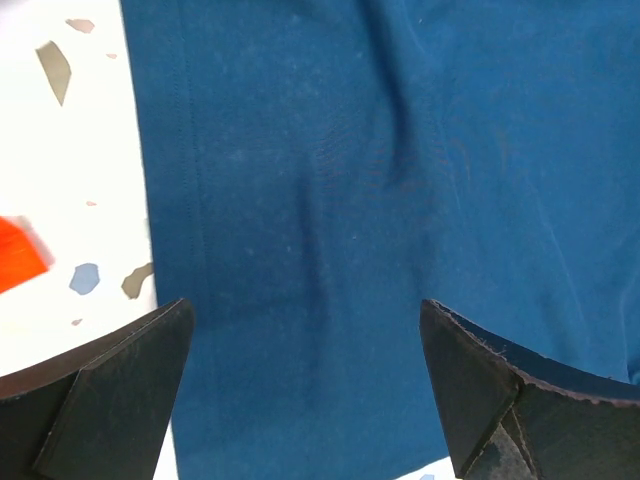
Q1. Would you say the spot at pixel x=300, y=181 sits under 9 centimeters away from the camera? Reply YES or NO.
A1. NO

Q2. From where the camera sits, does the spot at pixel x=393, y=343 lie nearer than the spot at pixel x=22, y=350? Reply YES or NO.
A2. NO

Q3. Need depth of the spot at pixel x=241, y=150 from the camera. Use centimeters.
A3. 19.7 centimeters

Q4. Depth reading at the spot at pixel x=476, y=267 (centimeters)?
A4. 25.9 centimeters

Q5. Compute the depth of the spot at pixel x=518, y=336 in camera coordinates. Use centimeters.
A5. 28.1 centimeters

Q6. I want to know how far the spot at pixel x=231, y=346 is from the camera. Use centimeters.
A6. 20.6 centimeters

